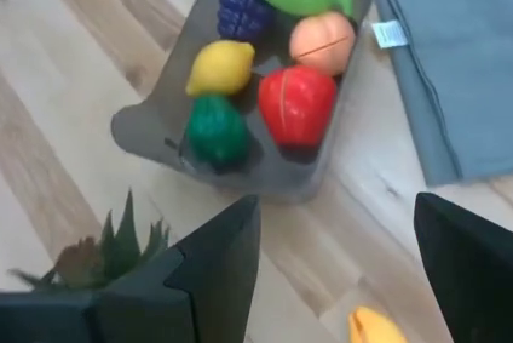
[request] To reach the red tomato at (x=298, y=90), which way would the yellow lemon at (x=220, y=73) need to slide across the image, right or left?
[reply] right
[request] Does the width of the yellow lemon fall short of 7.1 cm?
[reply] yes
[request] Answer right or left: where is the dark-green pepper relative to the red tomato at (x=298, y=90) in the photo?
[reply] left
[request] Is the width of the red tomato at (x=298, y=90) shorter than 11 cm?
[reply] yes
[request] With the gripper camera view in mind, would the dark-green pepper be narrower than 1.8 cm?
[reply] no
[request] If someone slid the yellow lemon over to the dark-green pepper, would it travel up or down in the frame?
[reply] down
